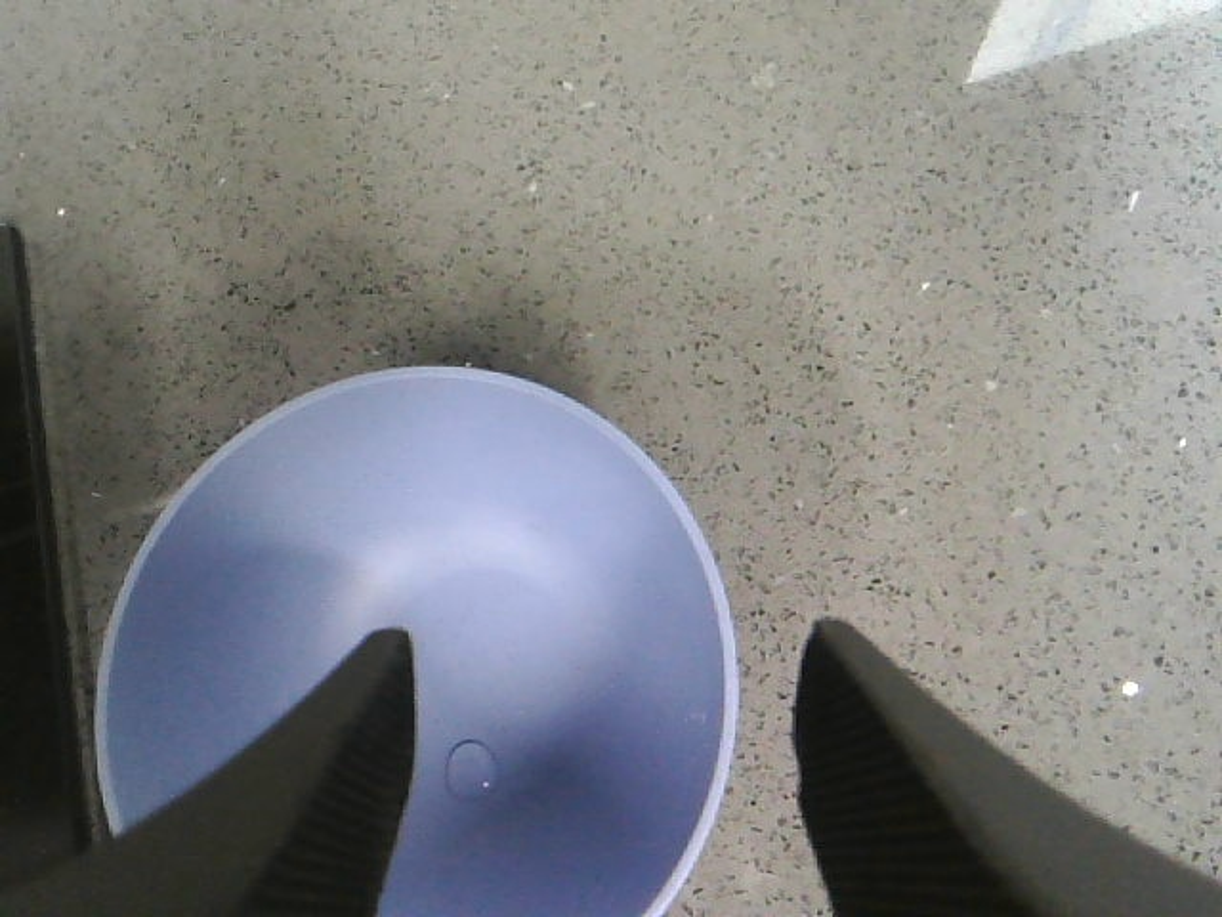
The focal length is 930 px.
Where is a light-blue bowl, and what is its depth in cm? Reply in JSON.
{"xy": [384, 574], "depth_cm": 28.9}
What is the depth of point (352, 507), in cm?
26.8
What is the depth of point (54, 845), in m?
0.284
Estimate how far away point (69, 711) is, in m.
0.297
